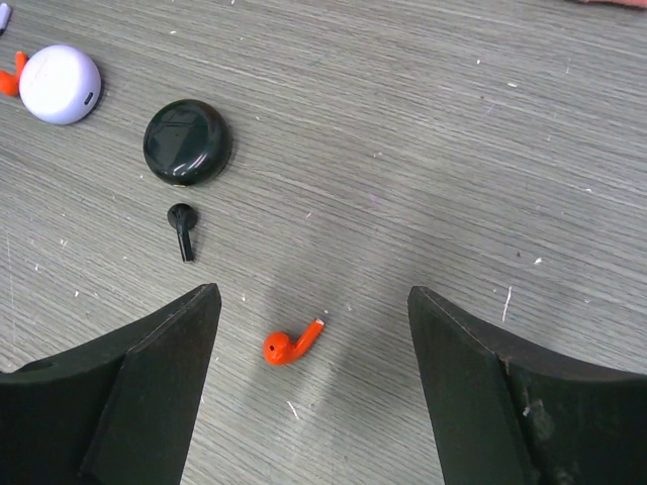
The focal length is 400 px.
> Report the depth value at the surface at (465, 228).
[a] 19.2 centimetres
[b] 53.8 centimetres
[c] 27.1 centimetres
[d] 38.2 centimetres
a
> How far does the surface at (168, 262) lie from the point of view of this shot?
[a] 15.3 centimetres
[b] 22.1 centimetres
b
> Using depth, how far is the surface at (224, 190) from the surface at (262, 211)?
[a] 2.6 centimetres
[b] 4.9 centimetres
a
> Estimate the camera's range to the surface at (469, 38).
[a] 37.1 centimetres
[b] 11.7 centimetres
[c] 20.9 centimetres
[d] 6.6 centimetres
c
> What's the depth of the surface at (262, 211) in this frame?
[a] 41.6 centimetres
[b] 11.1 centimetres
[c] 21.5 centimetres
[d] 5.7 centimetres
c
> What depth does the camera see the surface at (224, 190) at?
[a] 22.2 centimetres
[b] 4.7 centimetres
[c] 10.2 centimetres
a
> How far off is the surface at (621, 244) from whoever took this picture?
[a] 28.7 centimetres
[b] 46.4 centimetres
[c] 17.8 centimetres
c
